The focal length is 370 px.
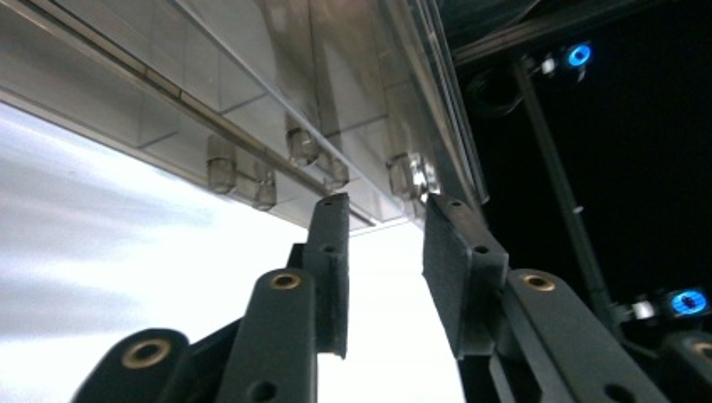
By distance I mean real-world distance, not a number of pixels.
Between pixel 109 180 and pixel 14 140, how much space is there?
0.026 metres

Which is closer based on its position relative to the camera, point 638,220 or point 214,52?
point 214,52

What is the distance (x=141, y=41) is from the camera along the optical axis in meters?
0.066

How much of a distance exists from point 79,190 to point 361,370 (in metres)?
0.210

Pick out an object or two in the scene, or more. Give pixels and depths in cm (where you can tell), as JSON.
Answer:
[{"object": "box", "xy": [252, 76], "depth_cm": 7.9}, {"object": "small clear latch", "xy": [412, 177]}]

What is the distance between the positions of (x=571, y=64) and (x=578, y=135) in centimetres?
26.5

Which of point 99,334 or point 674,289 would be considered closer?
point 99,334

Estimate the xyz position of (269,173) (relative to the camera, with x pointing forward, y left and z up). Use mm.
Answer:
(133, 32, 10)

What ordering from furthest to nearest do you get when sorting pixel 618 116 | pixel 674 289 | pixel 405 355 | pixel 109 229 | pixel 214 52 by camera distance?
pixel 618 116 > pixel 674 289 > pixel 405 355 > pixel 109 229 > pixel 214 52

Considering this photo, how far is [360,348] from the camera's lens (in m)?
0.262

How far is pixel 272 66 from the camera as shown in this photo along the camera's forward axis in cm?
7.7

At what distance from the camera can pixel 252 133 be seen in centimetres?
9.9

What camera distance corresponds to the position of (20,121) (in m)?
0.100

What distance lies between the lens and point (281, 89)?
0.278ft

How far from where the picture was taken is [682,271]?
104.4cm

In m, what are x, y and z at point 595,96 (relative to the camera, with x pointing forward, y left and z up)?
(1.271, -0.840, 0.370)

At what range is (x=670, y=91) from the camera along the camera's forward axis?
1183 millimetres

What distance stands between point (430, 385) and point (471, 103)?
130.7 cm
